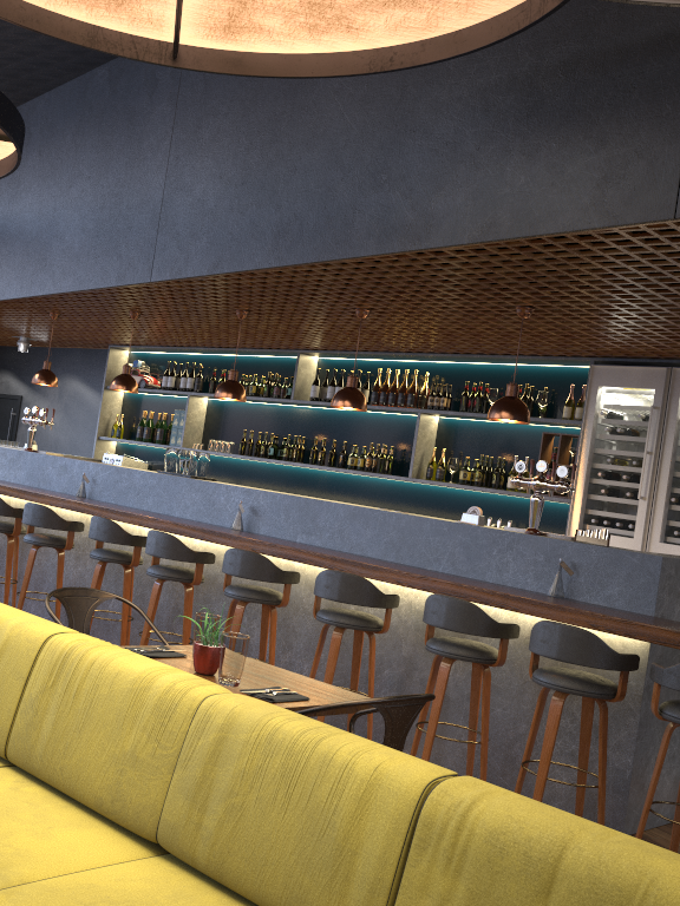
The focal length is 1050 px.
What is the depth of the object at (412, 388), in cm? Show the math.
Edges: (415, 370), (410, 407)
Real size ≈ 32.2 cm
Size in pixels = √((415 - 410)² + (407 - 370)²) = 37 px
Depth = focal length × real size / size in pixels = 1050 × 32.2 / 37 = 913.8 cm
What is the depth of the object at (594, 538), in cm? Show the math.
Edges: (575, 532), (610, 538)
Real size ≈ 19.3 cm
Size in pixels = √((610 - 575)² + (538 - 532)²) = 36 px
Depth = focal length × real size / size in pixels = 1050 × 19.3 / 36 = 562.9 cm
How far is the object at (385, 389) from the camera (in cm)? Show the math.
Edges: (388, 368), (385, 406)
Real size ≈ 32.7 cm
Size in pixels = √((388 - 385)² + (406 - 368)²) = 38 px
Depth = focal length × real size / size in pixels = 1050 × 32.7 / 38 = 903.6 cm
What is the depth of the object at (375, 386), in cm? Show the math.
Edges: (379, 368), (376, 405)
Real size ≈ 32.8 cm
Size in pixels = √((379 - 376)² + (405 - 368)²) = 37 px
Depth = focal length × real size / size in pixels = 1050 × 32.8 / 37 = 930.8 cm
